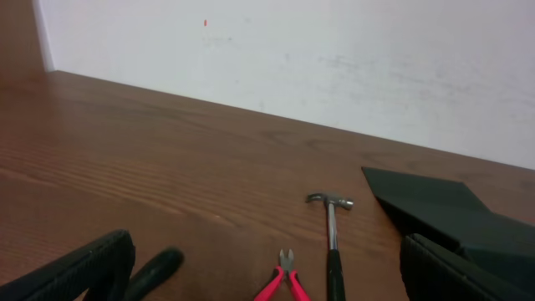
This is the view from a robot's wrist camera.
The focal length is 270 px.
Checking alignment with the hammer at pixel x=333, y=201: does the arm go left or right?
Right, I think.

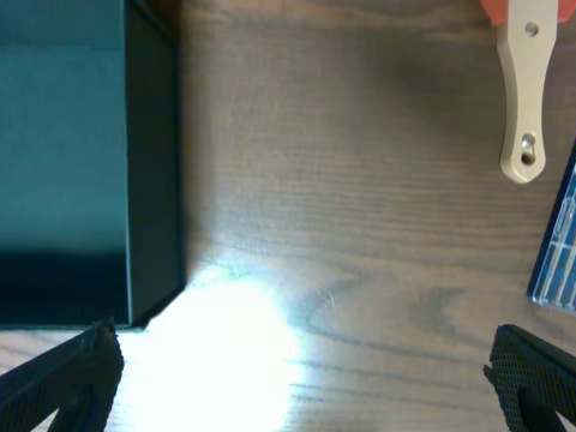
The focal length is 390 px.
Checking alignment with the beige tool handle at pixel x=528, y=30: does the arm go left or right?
Right, I think.

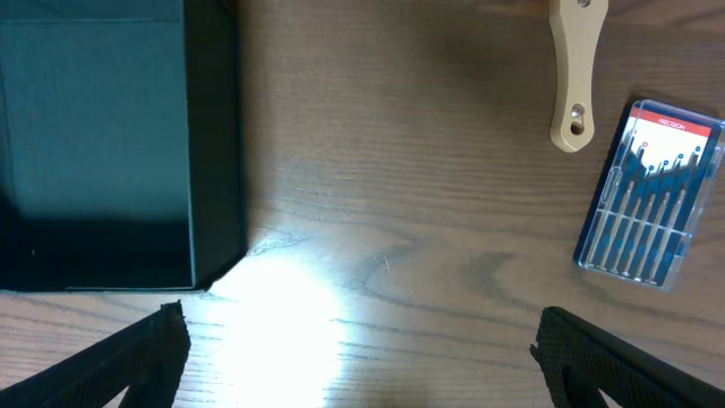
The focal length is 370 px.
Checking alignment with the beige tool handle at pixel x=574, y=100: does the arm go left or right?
Right, I think.

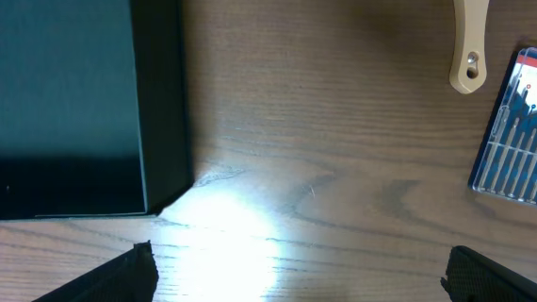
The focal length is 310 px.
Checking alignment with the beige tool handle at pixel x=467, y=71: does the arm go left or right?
Right, I think.

